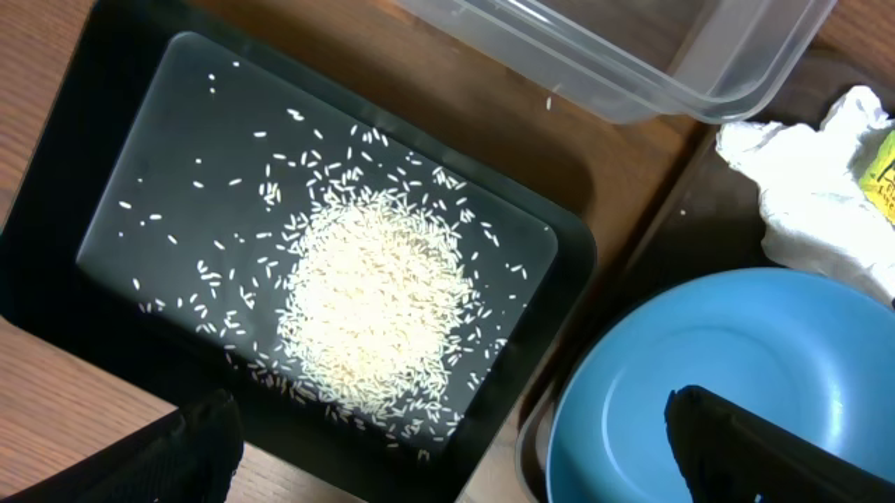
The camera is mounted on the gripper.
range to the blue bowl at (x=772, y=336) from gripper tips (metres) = 0.247
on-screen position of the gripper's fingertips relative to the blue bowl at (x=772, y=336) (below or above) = below
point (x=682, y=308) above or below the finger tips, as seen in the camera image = above
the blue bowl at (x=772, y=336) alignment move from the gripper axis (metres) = 0.185 right; 0.084 down
